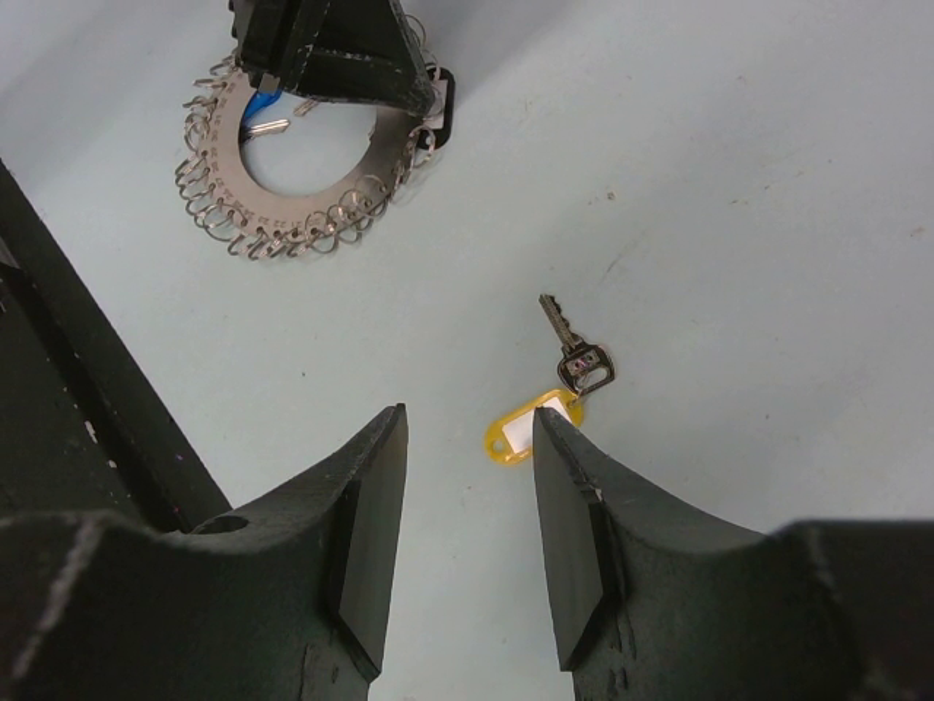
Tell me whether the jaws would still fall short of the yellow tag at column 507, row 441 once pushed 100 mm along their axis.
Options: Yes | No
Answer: No
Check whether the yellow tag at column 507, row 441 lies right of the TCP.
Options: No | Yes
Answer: Yes
